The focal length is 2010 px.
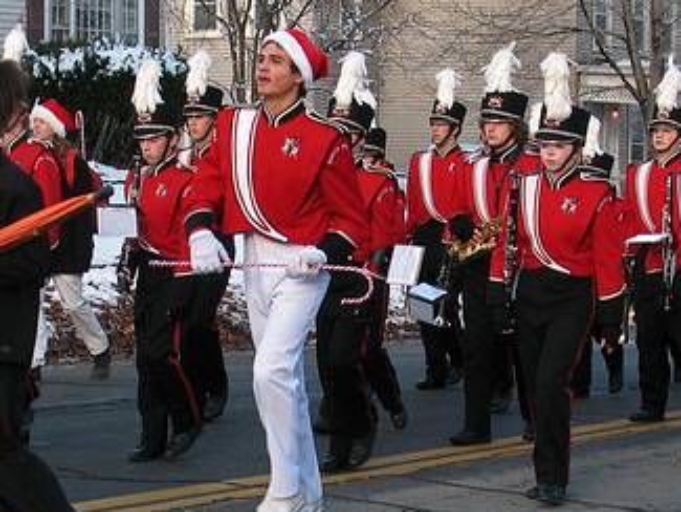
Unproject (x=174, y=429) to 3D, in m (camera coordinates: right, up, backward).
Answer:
(-0.90, -0.94, -10.96)

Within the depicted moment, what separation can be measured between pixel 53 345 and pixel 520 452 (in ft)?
21.8

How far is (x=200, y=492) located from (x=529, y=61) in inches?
1093

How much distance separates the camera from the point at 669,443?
12.2m

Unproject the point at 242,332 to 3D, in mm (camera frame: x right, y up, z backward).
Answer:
(-949, -737, -19354)

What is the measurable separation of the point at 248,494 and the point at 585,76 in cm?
3504

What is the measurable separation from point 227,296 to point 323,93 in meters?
19.1

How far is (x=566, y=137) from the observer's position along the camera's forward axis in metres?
10.4

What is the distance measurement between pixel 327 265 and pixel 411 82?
117 feet

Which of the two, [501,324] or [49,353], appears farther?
[49,353]

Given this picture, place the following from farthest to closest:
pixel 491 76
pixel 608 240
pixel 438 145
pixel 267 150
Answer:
pixel 438 145 → pixel 491 76 → pixel 608 240 → pixel 267 150

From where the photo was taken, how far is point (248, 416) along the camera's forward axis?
12.7 metres

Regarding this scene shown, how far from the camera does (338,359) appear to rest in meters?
10.4

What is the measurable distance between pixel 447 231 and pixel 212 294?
9.15 ft

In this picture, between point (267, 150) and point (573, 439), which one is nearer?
point (267, 150)

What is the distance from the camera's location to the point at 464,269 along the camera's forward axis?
486 inches

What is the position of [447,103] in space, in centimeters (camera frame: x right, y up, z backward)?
(78, 111, -1474)

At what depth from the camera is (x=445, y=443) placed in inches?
464

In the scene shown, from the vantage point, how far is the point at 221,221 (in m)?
8.70

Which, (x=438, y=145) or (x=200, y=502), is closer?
(x=200, y=502)

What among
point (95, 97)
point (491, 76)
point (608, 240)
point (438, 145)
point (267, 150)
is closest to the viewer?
point (267, 150)

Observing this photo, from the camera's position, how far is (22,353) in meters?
6.90

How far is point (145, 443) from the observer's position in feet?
35.4
